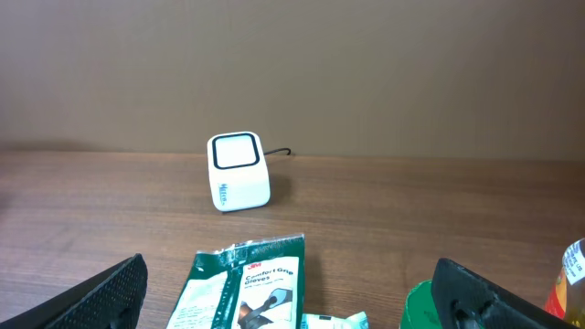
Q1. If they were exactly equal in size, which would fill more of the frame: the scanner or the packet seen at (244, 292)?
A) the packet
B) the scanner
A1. A) the packet

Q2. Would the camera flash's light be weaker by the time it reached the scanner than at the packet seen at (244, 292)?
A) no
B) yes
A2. B) yes

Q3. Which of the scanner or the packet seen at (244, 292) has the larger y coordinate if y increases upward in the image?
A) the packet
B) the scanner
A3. B) the scanner

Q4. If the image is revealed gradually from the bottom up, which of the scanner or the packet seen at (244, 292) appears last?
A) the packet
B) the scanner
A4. B) the scanner

